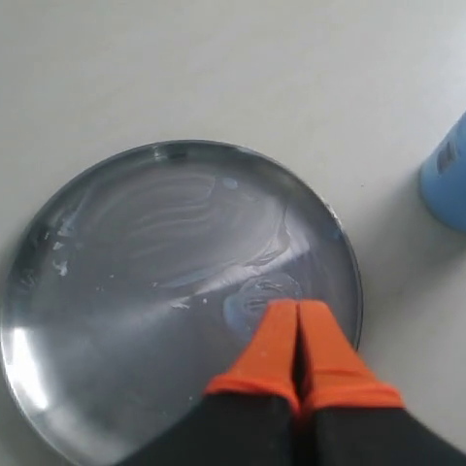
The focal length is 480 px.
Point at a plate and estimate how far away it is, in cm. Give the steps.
Position in the image: (148, 269)
Edge pixels: (103, 161), (210, 378)
Span in pixels = sqrt((210 - 103)**2 + (378 - 161)**2) = 242 px
True span ~ 18.7 cm
Distance from the camera = focal length * true span / span in pixels = 480 * 18.7 / 242 = 37.1 cm
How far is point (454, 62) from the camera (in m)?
0.488
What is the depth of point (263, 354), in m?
0.089
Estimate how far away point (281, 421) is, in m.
0.069
